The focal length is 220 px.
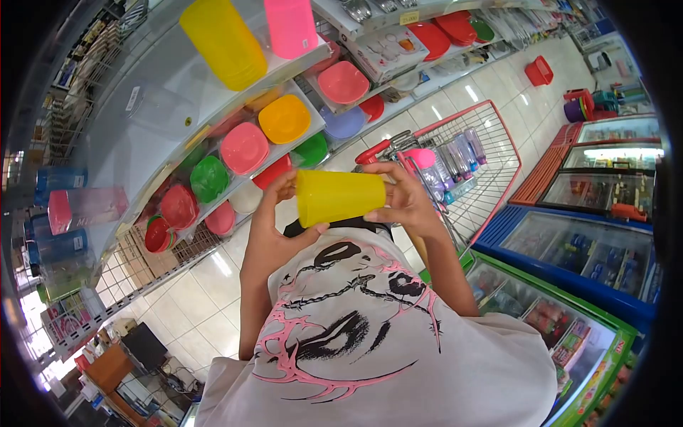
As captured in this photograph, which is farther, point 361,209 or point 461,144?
point 461,144

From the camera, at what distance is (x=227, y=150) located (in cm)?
64.0

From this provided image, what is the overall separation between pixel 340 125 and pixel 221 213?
0.85 meters

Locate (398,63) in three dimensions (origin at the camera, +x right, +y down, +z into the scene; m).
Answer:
(0.215, -0.500, 0.585)

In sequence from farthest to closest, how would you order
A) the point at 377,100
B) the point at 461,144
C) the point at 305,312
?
1. the point at 377,100
2. the point at 461,144
3. the point at 305,312

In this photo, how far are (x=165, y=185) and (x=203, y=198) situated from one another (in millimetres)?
173

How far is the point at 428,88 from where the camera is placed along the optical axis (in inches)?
46.67

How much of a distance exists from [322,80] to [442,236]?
25.22 inches

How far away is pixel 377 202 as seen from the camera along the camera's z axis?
11.94 inches

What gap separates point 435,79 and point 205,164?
144.1 cm

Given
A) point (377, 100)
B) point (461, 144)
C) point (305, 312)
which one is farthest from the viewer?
point (377, 100)

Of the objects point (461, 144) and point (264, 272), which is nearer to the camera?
point (264, 272)

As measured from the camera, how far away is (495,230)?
3.918ft

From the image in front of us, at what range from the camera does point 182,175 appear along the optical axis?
65.2 centimetres

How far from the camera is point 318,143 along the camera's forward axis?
108.0 cm

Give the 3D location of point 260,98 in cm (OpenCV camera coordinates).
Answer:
(-23.8, -37.0, 61.0)

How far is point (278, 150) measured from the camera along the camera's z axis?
719 millimetres

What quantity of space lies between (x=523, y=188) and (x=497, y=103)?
2.696 ft

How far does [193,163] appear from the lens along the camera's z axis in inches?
25.85

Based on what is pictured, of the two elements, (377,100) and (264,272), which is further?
(377,100)

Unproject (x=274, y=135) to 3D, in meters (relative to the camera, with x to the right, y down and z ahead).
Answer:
(-0.210, -0.278, 0.722)

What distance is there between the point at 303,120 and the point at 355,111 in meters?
0.47

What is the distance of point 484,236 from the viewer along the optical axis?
1.22 m
